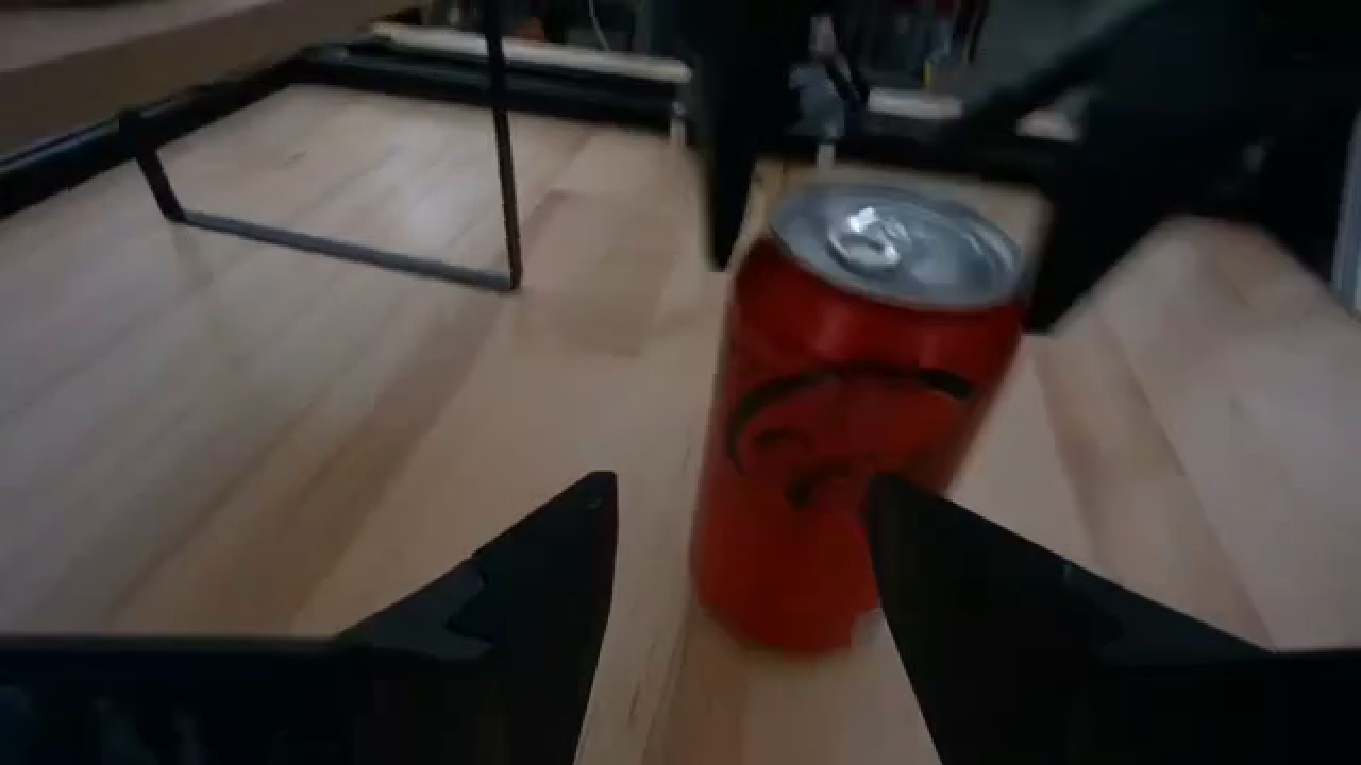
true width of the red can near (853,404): 0.054 m
